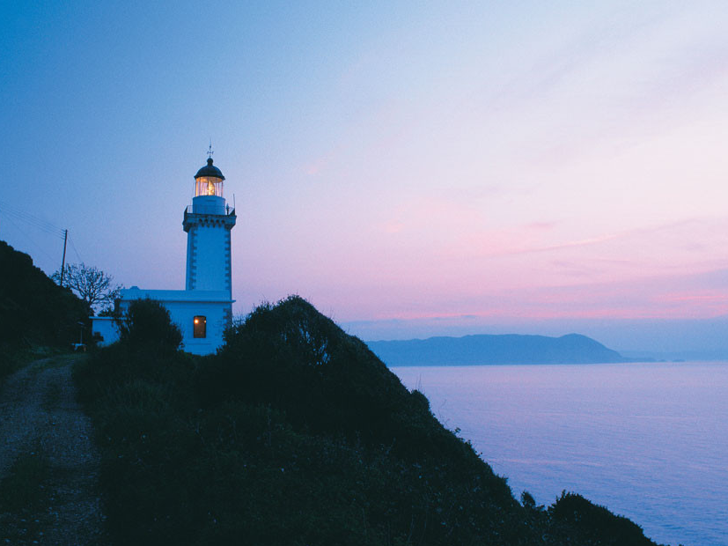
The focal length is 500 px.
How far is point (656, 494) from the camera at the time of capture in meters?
23.7

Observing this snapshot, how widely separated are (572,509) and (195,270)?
24384 mm

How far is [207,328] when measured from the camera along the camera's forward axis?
94.2ft

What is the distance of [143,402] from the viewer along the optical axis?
1105cm

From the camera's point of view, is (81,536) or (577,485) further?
(577,485)

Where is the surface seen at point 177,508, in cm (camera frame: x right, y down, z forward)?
(-225, 283, 598)

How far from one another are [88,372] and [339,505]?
13113 mm

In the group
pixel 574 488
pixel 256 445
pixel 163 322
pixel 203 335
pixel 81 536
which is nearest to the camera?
pixel 81 536

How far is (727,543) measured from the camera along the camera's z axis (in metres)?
18.1

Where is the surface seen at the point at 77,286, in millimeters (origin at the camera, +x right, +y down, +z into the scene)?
(-27144, 1312, 46435)

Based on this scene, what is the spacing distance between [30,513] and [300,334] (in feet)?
21.0

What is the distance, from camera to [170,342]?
19.8 metres

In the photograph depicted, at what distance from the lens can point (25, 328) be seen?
23526 mm

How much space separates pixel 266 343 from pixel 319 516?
5799 millimetres

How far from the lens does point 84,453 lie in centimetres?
898

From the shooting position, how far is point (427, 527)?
20.5 feet

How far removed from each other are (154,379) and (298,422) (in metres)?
6.17

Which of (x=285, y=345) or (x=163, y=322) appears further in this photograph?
(x=163, y=322)

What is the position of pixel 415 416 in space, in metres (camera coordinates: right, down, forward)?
(1.11, 3.18, 11.32)

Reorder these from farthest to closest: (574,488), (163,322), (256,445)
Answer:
(574,488) > (163,322) > (256,445)

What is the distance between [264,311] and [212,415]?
3.89 metres

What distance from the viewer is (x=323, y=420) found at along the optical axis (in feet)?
34.6

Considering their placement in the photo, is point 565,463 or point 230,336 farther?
point 565,463
